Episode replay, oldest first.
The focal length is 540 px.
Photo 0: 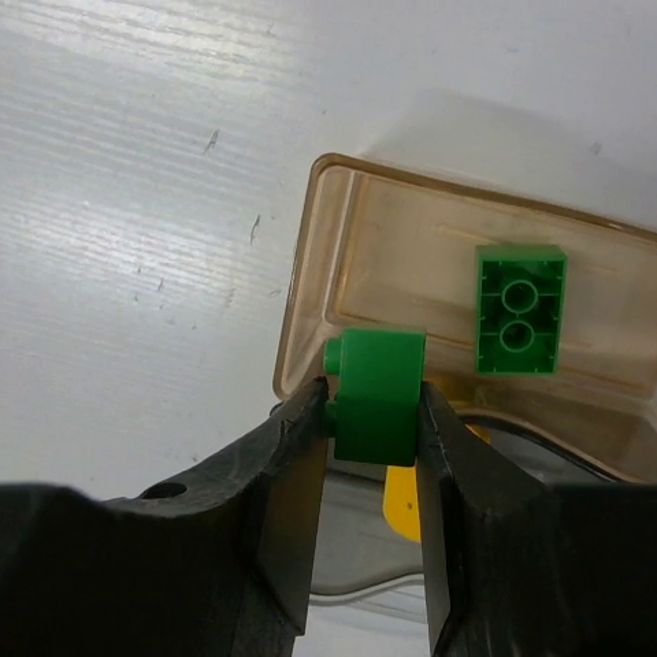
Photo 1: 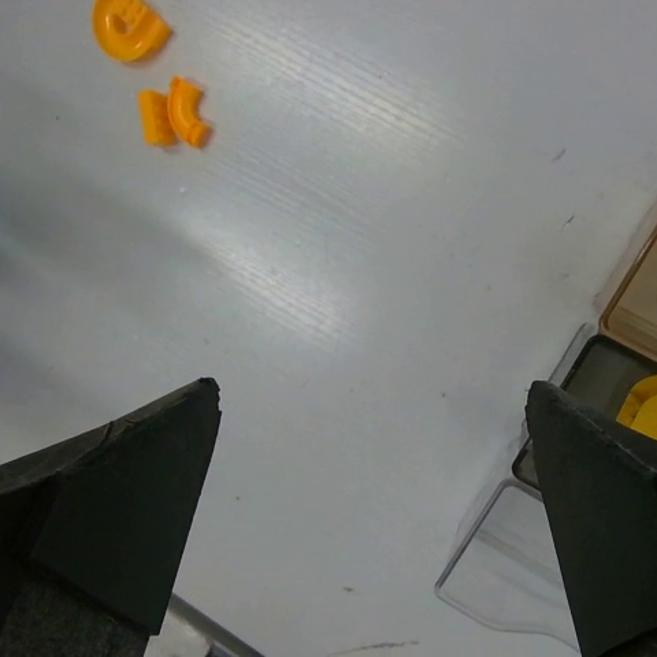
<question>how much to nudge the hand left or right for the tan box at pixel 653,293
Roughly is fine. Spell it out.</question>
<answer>Right fifteen centimetres</answer>
